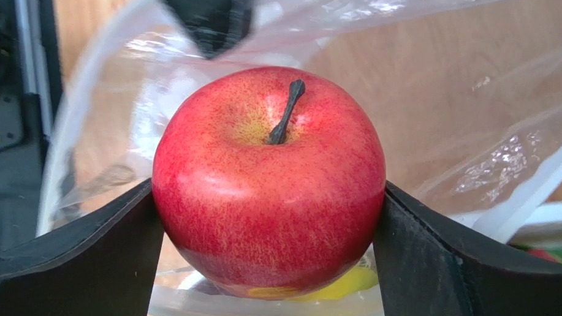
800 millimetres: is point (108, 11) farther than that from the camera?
no
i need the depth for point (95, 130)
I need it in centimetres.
38.0 centimetres
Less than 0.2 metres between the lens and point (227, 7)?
yes
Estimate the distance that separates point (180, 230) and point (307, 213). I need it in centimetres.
3.8 centimetres
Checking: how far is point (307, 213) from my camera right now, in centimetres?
10.3 centimetres
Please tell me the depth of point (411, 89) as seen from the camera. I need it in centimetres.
31.3 centimetres
